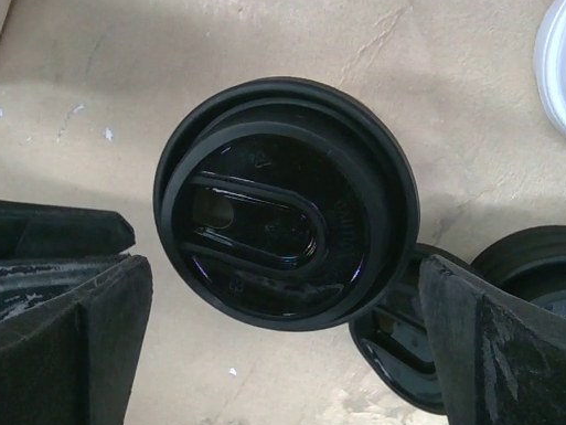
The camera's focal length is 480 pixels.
Straight-line distance, gripper fingertips to the black lid at column 286, row 192?
A: 2.3 cm B: 5.0 cm C: 10.8 cm
Answer: A: 2.3 cm
